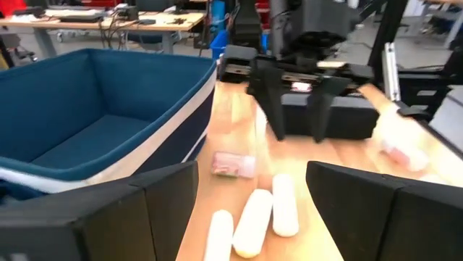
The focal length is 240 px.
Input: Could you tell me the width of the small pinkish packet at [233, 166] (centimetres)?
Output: 3.3
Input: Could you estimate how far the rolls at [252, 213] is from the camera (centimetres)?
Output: 26.7
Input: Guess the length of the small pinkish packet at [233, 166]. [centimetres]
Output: 6.3
